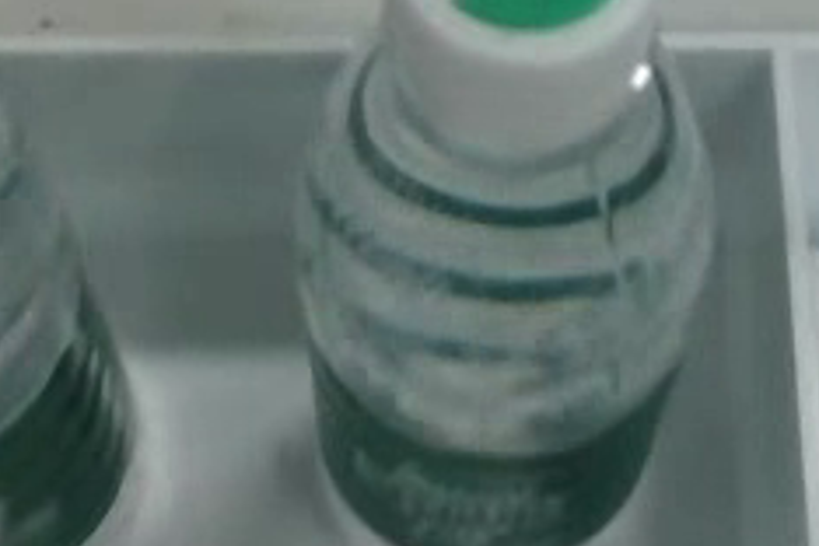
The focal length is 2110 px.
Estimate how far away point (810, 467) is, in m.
0.331
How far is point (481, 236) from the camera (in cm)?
27.0
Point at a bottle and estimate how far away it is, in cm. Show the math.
Position in the image: (509, 194)
Opposite edges: (311, 148), (705, 262)
Size in the image = √((705 − 311)² + (262 − 148)²) = 410 px
Actual size ≈ 5.6 cm
Distance from the camera = focal length × actual size ÷ size in the image = 2110 × 5.6 ÷ 410 = 28.8 cm
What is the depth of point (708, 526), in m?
0.403
